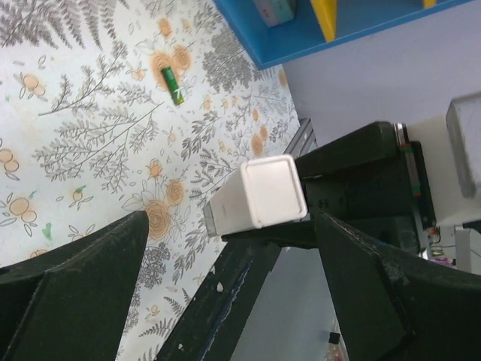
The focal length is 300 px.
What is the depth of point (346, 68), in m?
0.65
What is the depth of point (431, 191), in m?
0.16
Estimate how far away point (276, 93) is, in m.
0.61
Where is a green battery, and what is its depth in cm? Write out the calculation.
Location: (173, 84)
Opposite edges: (165, 67), (180, 104)
Apparent size = sqrt((180 - 165)^2 + (104 - 67)^2) = 40 px
Actual size: about 4.4 cm
Distance from the camera = focal length * actual size / apparent size = 300 * 4.4 / 40 = 33.0 cm
